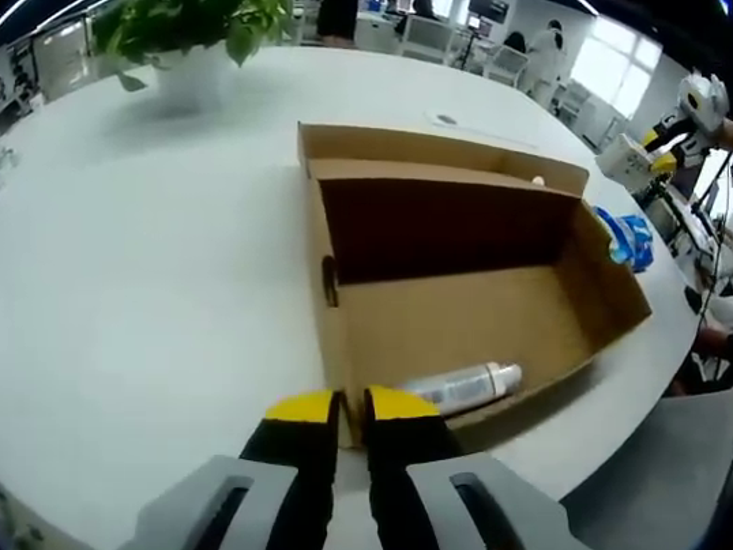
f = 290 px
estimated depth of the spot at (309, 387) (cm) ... 18.7
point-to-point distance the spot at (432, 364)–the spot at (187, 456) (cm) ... 19.2
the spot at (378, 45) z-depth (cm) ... 221.0
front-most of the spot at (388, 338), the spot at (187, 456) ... spot at (187, 456)
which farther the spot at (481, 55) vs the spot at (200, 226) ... spot at (481, 55)
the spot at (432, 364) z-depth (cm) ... 21.0
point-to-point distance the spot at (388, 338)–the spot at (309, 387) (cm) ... 7.0
